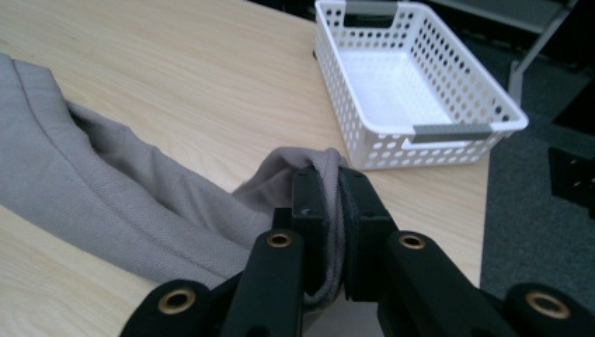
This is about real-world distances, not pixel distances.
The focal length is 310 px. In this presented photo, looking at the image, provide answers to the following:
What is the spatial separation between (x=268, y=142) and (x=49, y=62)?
0.32 m

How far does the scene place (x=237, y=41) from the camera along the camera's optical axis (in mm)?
477

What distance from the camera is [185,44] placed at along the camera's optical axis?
456 millimetres

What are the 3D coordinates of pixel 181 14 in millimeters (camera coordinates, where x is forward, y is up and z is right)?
(511, 259, -194)

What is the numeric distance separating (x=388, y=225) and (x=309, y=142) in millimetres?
284

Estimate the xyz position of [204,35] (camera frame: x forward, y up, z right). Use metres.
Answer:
(0.476, 0.208, -0.146)

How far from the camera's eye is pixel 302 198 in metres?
0.09

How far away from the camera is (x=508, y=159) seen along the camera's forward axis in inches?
54.41

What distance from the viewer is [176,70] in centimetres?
41.4

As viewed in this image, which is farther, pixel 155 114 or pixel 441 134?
pixel 155 114

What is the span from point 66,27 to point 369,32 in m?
0.46

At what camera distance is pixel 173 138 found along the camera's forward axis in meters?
0.34

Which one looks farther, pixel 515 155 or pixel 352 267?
pixel 515 155

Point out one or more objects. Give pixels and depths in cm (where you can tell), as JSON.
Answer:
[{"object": "cloth", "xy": [126, 204]}, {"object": "basket", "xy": [434, 98], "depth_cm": 42.9}]

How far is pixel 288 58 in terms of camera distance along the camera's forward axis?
460mm

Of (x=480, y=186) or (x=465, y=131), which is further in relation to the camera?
(x=480, y=186)

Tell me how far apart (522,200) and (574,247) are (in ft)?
0.74

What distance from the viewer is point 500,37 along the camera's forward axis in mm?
2013
